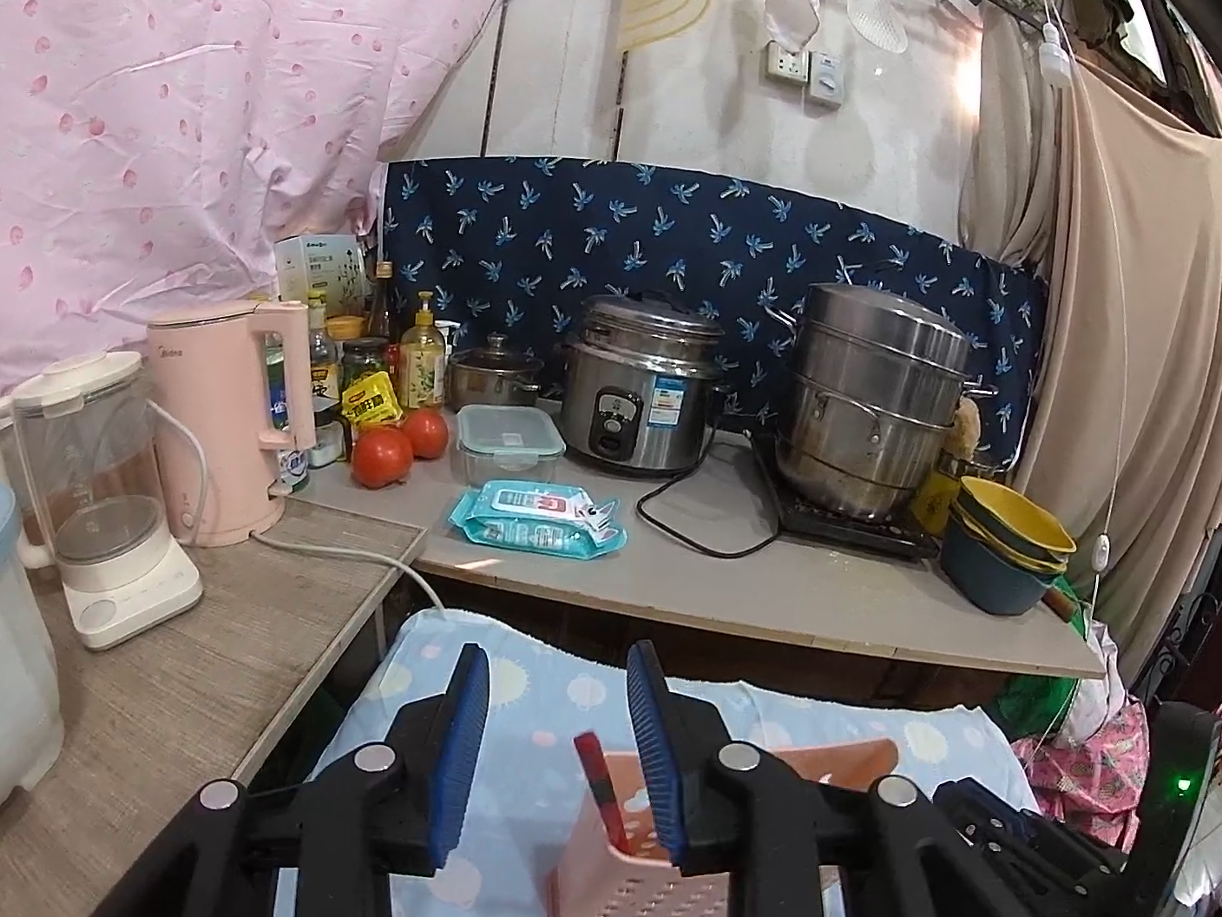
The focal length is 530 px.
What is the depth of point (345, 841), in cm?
5.8
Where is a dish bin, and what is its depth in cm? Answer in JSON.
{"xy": [605, 900], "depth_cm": 21.2}
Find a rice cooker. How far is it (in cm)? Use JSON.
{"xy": [643, 374], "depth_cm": 74.2}
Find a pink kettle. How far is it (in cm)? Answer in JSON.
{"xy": [205, 351], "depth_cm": 40.4}
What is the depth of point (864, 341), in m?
0.59
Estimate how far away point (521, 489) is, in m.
0.66
